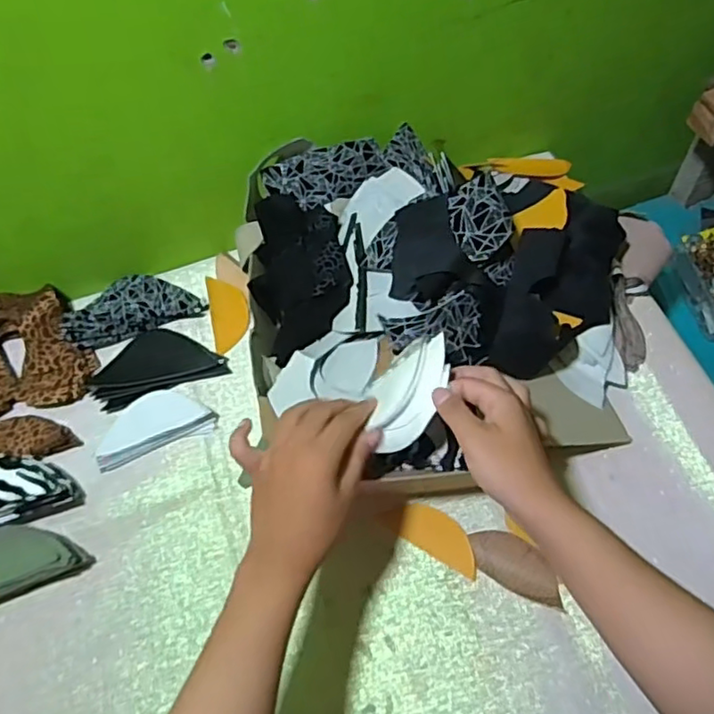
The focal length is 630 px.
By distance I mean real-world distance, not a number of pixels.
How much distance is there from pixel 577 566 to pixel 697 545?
24.9 cm

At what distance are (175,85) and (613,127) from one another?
1.980ft

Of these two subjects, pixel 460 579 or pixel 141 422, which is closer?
pixel 460 579

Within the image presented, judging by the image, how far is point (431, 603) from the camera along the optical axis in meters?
0.585

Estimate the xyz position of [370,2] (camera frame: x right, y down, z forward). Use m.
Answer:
(0.012, -0.327, 0.543)

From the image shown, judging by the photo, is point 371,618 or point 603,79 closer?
point 371,618

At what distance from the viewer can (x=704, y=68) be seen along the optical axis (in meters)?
0.736

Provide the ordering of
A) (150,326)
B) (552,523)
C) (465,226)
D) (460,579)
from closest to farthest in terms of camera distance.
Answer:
(552,523) → (465,226) → (460,579) → (150,326)

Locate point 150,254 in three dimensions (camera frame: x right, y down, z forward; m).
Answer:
(-0.244, -0.125, 0.750)

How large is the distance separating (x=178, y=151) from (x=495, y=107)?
0.364 m

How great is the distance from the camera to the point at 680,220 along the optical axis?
91.3cm

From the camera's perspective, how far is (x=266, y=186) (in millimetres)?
667

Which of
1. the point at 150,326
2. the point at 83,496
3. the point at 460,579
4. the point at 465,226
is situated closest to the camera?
the point at 465,226

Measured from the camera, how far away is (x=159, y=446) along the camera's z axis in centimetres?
67.7

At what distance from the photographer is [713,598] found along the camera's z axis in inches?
22.56

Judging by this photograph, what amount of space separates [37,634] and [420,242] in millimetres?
487

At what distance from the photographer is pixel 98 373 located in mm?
718

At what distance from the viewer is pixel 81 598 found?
0.617 m

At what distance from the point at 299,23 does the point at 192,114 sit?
138 millimetres

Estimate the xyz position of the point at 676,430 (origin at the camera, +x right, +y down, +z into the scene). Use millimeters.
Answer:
(320, 72, 621)

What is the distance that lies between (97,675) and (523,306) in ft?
1.615

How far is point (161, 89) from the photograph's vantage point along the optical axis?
22.42 inches

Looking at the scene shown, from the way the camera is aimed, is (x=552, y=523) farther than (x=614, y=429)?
No
